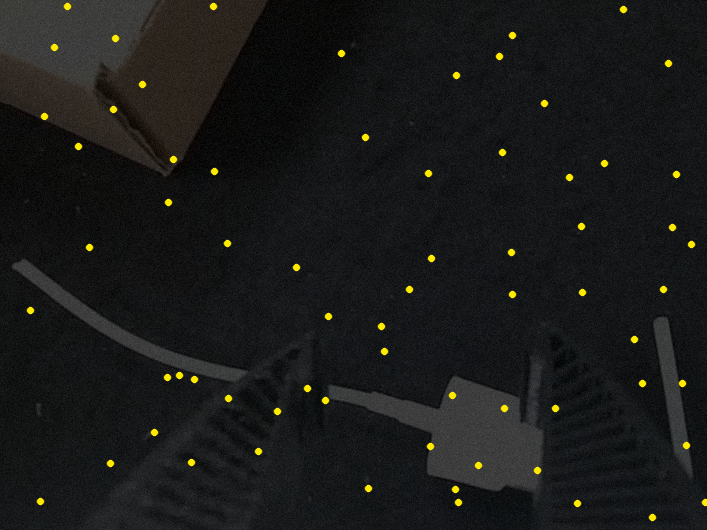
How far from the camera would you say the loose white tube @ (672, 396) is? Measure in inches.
The camera's distance to the loose white tube @ (672, 396) comes out to 6.5 inches.
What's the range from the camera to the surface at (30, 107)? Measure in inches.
The picture puts the surface at (30, 107) at a depth of 7.2 inches.
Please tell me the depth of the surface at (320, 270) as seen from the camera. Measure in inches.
From where the picture was taken, the surface at (320, 270) is about 7.0 inches away.
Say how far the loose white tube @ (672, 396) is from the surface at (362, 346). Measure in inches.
From the loose white tube @ (672, 396) to the surface at (362, 346) it is 3.1 inches.
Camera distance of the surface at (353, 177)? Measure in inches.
The distance from the camera to the surface at (353, 177) is 7.1 inches.
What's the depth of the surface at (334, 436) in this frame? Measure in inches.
The z-distance from the camera to the surface at (334, 436) is 6.6 inches.
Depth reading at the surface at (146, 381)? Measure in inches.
The surface at (146, 381) has a depth from the camera of 6.8 inches.
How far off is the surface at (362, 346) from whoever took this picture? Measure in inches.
The z-distance from the camera to the surface at (362, 346) is 6.8 inches.
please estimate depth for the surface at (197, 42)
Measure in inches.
The depth of the surface at (197, 42) is 6.5 inches.
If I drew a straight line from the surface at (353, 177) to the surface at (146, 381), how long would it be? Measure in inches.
Measured point to point, the surface at (353, 177) and the surface at (146, 381) are 2.9 inches apart.
